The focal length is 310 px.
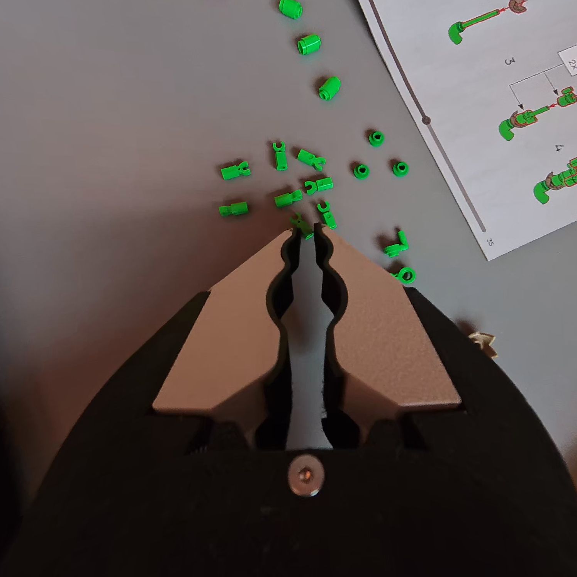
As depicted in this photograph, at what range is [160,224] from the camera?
0.522 feet

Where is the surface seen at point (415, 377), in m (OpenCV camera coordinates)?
(0.029, 0.020, 0.070)

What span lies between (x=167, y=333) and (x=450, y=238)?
0.139 meters

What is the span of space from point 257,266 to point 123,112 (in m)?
0.127

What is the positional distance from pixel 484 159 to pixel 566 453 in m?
0.150

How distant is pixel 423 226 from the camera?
0.505 ft

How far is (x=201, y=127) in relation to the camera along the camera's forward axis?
161 millimetres

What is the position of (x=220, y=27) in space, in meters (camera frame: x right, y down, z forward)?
(-0.038, -0.146, 0.163)

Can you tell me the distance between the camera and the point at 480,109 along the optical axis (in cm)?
15.5

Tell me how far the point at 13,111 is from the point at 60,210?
6.0 cm

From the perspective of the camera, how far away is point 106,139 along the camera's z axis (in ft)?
0.532

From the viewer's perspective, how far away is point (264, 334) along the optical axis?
83 mm

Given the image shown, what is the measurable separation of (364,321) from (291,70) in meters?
0.151

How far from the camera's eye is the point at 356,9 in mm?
161

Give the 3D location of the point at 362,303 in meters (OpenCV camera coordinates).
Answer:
(0.022, 0.004, 0.091)

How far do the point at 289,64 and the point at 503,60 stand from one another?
0.398 feet

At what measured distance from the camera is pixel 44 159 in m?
0.163

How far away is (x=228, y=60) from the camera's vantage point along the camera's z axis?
162mm
